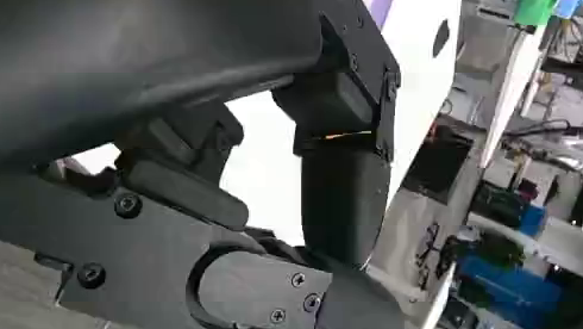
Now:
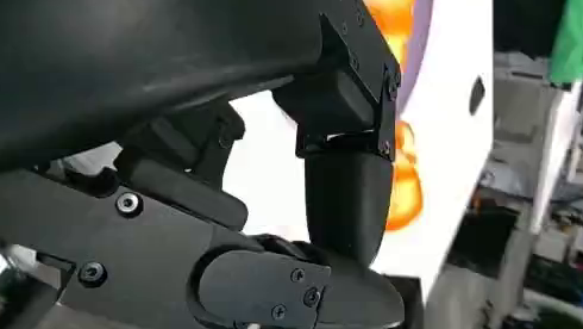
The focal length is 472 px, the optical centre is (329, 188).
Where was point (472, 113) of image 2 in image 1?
[435, 56]
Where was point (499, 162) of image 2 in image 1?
[459, 91]
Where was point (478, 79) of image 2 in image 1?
[444, 22]
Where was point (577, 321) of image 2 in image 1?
[514, 243]
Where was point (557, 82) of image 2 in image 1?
[522, 24]
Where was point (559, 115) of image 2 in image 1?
[521, 55]
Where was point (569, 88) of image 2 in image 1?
[533, 31]
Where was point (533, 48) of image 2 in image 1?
out of view
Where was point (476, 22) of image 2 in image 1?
out of view
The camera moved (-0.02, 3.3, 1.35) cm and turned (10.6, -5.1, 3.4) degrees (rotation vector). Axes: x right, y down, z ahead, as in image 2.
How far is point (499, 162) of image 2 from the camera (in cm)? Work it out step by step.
Same point in image 1: (459, 91)
Lens distortion: small
Corrected for the turn = (459, 91) rotated by (-10.6, 5.1, -3.4) degrees = (499, 169)
Disparity in y = 169 - 162 = 7 px, too small to triangulate
Depth by eye ≈ 230.6 cm
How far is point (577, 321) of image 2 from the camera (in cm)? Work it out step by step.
Same point in image 1: (514, 243)
Lens distortion: small
Corrected for the turn = (514, 243) rotated by (-10.6, 5.1, -3.4) degrees = (579, 325)
Disparity in y = 325 - 321 = 4 px, too small to triangulate
Depth by eye ≈ 440.6 cm
